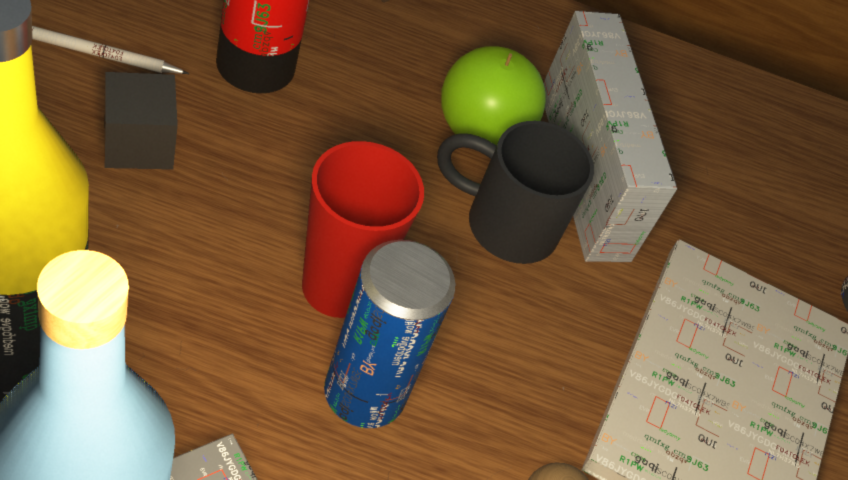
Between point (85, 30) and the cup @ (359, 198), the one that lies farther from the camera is point (85, 30).
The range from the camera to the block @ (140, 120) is 78.8 centimetres.
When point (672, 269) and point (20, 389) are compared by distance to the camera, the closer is point (20, 389).
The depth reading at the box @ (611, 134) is 82.3 centimetres.
